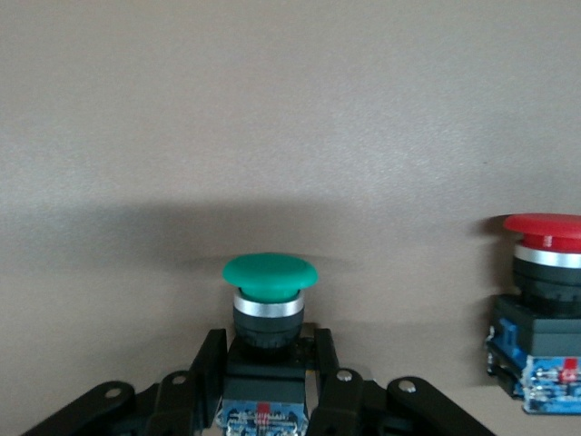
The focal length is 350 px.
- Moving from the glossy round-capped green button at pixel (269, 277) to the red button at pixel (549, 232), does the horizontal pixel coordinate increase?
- Yes
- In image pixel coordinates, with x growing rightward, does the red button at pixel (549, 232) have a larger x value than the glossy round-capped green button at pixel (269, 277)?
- Yes
